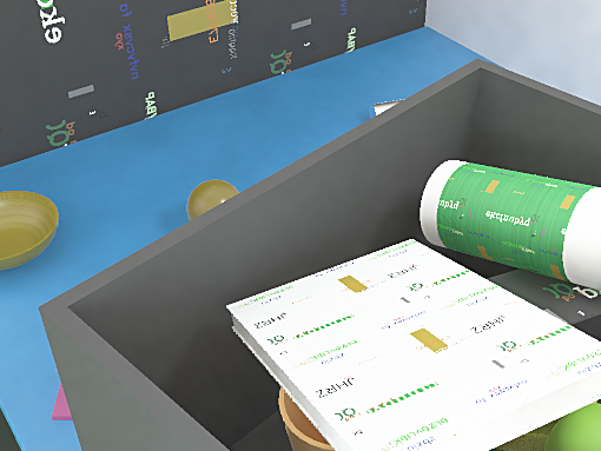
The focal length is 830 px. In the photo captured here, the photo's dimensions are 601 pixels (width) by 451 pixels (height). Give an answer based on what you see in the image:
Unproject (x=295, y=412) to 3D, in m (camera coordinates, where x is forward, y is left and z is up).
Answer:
(0.489, 0.003, -0.110)

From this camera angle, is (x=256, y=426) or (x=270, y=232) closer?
(x=270, y=232)

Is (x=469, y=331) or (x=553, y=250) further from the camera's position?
(x=553, y=250)

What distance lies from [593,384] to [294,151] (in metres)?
0.618

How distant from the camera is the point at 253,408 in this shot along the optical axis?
640 mm

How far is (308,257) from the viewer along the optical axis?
1.974 feet

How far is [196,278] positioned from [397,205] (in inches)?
8.06

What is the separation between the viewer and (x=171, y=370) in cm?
54.5

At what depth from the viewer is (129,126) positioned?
102.0cm

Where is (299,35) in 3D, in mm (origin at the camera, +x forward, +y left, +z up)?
(1107, 1, 250)

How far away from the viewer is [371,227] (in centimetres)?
64.7

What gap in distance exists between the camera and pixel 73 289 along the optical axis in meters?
0.465

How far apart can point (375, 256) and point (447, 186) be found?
0.087 meters

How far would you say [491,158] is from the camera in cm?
69.3

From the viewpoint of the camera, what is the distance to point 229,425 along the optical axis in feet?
2.052

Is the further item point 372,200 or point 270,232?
point 372,200

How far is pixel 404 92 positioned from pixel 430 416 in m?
0.744
